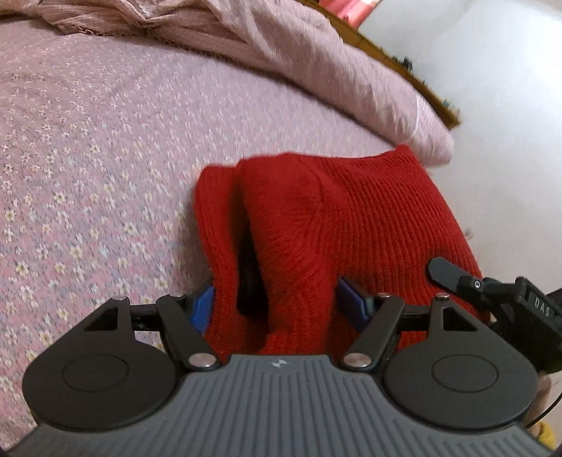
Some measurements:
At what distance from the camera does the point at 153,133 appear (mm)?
About 266 mm.

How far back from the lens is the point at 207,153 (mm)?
That's 294 mm.

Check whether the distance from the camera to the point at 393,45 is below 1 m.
Nope

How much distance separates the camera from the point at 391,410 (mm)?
Maybe 41 mm.

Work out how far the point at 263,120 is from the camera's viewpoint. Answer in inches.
I'd estimate 16.4 in.

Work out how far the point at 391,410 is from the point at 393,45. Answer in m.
Roughly 3.132 m in a straight line.

